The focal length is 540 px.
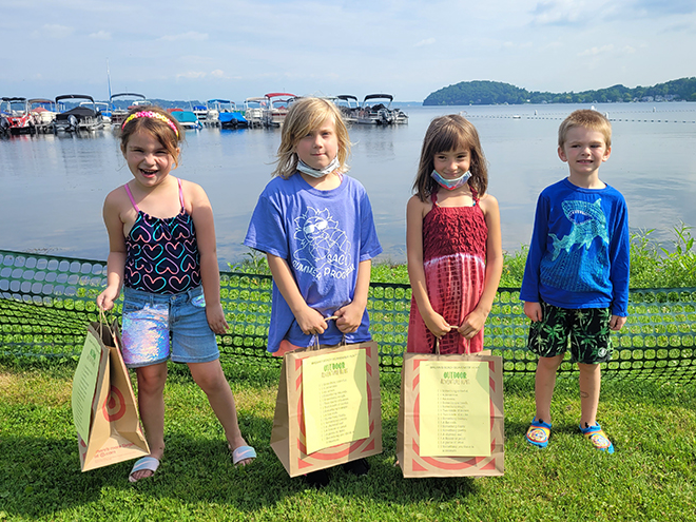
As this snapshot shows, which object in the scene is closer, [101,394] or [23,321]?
[101,394]

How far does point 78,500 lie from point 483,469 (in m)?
2.06

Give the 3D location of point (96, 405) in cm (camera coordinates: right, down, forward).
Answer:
(-117, 67, 251)

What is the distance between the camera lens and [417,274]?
9.01 feet

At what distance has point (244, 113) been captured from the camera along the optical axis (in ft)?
214

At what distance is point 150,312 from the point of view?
2731 millimetres

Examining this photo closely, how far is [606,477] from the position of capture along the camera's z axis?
279cm

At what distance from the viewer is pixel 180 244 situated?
8.97 ft

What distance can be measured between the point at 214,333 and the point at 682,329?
3683 millimetres

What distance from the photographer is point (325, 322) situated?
2.64 m

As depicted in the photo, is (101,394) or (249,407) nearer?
(101,394)

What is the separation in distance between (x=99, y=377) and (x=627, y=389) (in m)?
3.31

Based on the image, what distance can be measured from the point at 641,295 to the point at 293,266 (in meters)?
2.95

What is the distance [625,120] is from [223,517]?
57838 mm

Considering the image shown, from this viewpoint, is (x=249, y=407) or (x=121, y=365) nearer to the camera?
(x=121, y=365)

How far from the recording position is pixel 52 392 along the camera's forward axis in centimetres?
380

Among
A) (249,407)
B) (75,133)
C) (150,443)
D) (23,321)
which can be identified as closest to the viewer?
(150,443)

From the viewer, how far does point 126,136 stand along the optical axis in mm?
2692

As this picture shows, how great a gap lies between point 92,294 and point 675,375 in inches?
236

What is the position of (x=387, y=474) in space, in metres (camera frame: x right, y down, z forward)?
(0.21, 1.14, 2.89)

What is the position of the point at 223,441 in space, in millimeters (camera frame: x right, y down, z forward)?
(-757, 1092, 3260)

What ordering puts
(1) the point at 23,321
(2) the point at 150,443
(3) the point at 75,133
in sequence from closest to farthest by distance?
(2) the point at 150,443 → (1) the point at 23,321 → (3) the point at 75,133

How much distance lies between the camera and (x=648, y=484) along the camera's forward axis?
273 centimetres
